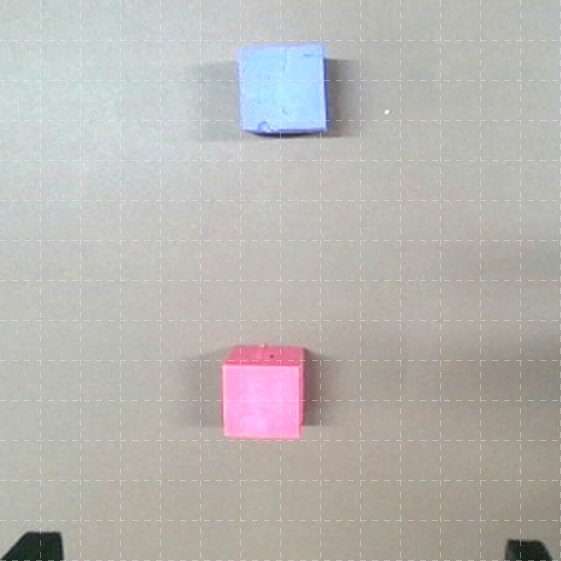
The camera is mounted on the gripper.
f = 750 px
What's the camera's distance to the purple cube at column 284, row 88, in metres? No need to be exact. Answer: Its depth is about 0.54 meters.
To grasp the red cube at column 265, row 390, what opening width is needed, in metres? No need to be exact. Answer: Close to 0.07 meters.
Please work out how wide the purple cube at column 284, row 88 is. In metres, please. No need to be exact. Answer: 0.06 meters wide.
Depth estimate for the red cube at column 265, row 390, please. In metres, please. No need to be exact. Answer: Roughly 0.58 meters.
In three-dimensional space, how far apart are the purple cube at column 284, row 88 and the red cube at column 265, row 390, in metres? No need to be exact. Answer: It comes to 0.23 meters.
